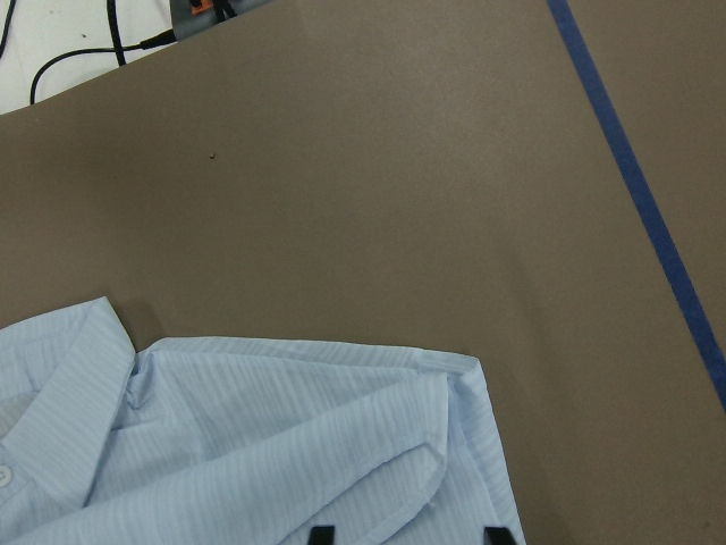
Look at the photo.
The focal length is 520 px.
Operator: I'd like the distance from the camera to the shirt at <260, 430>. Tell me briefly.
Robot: Depth: 0.284 metres.
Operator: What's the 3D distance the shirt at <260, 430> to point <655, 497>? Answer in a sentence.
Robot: It comes to 0.202 metres.
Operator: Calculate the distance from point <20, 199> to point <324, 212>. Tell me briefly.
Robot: Best guess: 0.194 metres.
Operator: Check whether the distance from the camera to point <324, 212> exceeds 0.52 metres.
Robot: no
